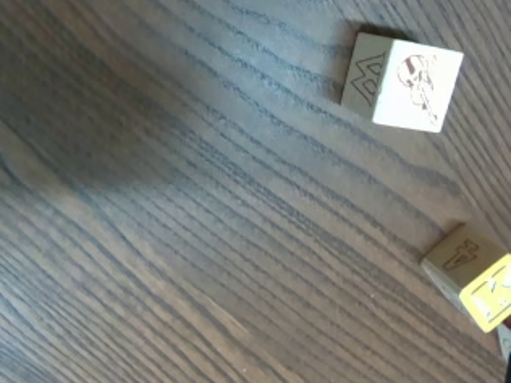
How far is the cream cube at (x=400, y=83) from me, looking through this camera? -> 190 millimetres.
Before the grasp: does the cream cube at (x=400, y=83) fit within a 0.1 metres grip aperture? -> Yes.
